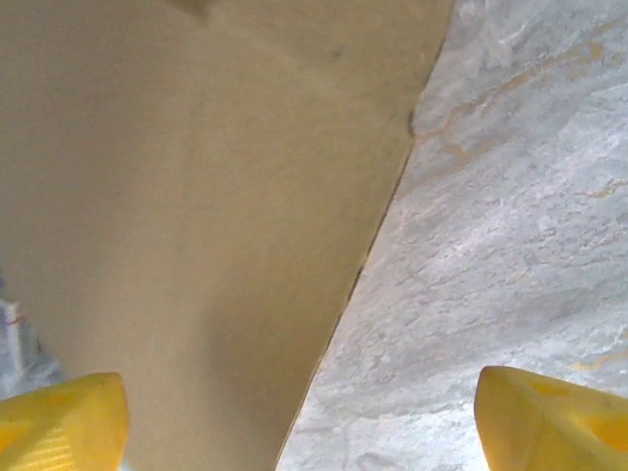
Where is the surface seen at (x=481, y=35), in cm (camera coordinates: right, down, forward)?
(5.3, -6.4, 14.7)

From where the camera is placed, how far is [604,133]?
0.506 feet

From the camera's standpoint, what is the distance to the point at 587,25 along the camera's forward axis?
13.8 centimetres

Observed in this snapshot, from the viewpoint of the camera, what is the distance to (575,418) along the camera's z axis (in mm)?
72

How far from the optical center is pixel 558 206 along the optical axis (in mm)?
173

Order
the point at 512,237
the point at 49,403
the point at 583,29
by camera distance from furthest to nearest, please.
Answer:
the point at 512,237 > the point at 583,29 > the point at 49,403

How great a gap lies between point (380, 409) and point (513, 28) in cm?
20.8

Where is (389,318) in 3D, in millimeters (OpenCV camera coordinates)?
(36, 40, 228)

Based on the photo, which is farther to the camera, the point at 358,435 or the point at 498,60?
the point at 358,435

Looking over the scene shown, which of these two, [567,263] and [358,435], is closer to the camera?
[567,263]

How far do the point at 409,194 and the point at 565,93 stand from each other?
6.3 cm

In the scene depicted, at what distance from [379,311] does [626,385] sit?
0.111m

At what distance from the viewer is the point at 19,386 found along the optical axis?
0.392 metres

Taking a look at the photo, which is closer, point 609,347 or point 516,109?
point 516,109

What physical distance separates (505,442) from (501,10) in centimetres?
12.3

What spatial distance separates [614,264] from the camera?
0.180 m

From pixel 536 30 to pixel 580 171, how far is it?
0.170ft

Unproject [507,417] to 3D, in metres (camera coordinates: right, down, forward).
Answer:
(0.034, 0.032, 0.084)

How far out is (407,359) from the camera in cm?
24.1

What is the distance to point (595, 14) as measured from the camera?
0.136 metres

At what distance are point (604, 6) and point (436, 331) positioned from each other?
0.479ft

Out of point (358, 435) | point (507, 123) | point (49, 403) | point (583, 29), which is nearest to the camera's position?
point (49, 403)

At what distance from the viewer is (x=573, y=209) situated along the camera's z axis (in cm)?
17.2
